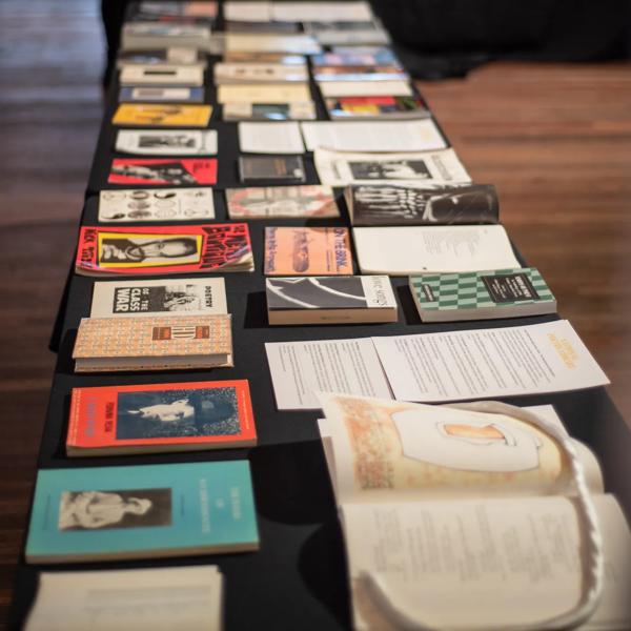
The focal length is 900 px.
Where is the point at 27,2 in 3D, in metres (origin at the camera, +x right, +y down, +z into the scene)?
(-1.88, -2.05, 5.88)

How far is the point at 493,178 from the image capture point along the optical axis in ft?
12.2

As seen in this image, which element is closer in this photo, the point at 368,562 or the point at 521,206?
the point at 368,562

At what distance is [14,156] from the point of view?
12.8ft

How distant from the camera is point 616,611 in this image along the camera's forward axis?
1.04 m

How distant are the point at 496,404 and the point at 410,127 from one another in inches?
49.2

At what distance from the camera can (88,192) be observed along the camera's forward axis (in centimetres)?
203

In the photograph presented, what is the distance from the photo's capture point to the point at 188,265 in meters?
1.75

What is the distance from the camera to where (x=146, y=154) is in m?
2.20

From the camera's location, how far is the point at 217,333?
4.92 ft

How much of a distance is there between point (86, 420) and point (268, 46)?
6.22 feet

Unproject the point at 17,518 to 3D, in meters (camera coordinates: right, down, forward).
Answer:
(-0.69, 0.47, 2.09)

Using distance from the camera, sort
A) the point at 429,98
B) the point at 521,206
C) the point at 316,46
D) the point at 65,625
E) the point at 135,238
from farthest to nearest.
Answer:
the point at 429,98, the point at 521,206, the point at 316,46, the point at 135,238, the point at 65,625

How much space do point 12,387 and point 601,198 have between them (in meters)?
2.38

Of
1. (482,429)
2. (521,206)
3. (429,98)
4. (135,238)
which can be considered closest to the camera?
(482,429)

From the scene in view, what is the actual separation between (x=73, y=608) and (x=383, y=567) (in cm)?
36

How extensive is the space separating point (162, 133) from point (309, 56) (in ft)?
2.55

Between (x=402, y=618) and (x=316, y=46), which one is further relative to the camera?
(x=316, y=46)

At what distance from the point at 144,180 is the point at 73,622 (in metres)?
1.26

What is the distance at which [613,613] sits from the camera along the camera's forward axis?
3.40 feet

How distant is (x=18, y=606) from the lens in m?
1.04

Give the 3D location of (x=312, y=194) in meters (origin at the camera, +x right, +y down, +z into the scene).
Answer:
(-0.01, -0.27, 2.01)

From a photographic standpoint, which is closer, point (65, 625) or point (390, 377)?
point (65, 625)
